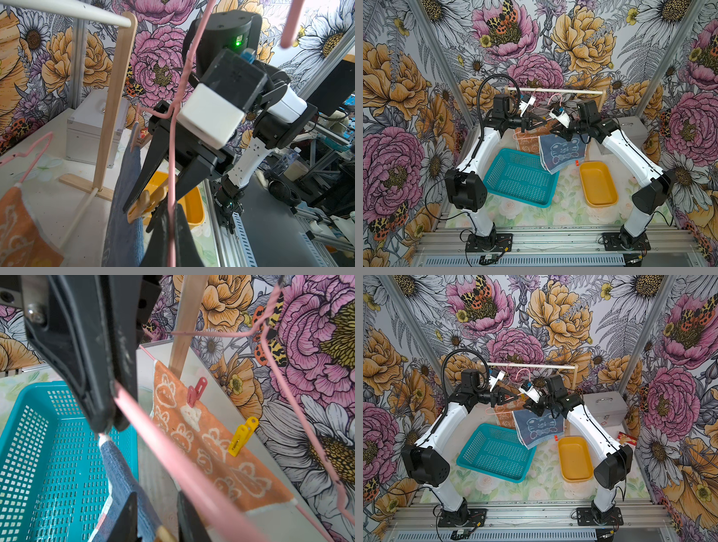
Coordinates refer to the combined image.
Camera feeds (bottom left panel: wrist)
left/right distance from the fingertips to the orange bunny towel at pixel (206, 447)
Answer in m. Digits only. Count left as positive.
-0.081
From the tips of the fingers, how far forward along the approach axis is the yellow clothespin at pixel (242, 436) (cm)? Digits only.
9.9
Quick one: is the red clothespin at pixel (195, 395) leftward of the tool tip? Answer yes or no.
No.
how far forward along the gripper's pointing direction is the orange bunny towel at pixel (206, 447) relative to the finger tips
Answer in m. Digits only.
0.157
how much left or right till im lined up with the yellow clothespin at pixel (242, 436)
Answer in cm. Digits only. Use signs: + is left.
-9.9
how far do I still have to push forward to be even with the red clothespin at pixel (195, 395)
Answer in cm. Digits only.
15.0
